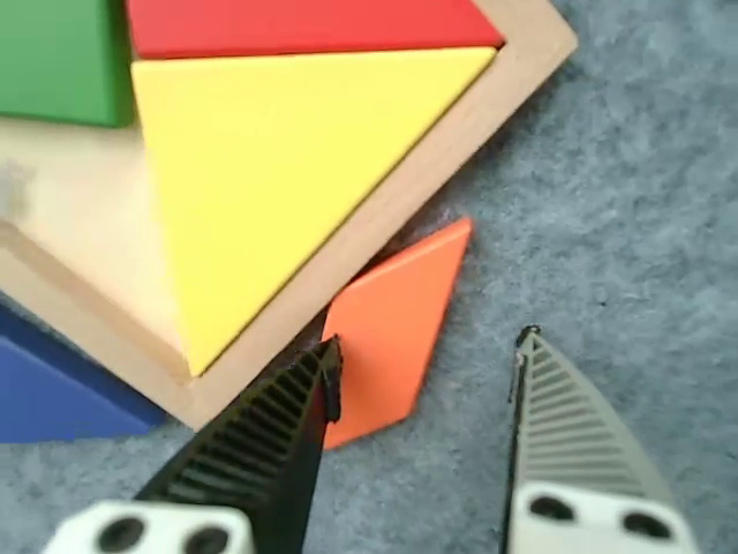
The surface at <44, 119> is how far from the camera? 10.3 centimetres.
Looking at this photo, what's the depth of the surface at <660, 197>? 11.2 centimetres.
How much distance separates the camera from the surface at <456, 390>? 13.2 centimetres.
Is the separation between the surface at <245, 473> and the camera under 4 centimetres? No.
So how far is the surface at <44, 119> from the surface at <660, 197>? 12.8 centimetres.
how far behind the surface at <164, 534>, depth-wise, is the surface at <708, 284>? 4.9 centimetres.
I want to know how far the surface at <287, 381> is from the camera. 10.9 centimetres.
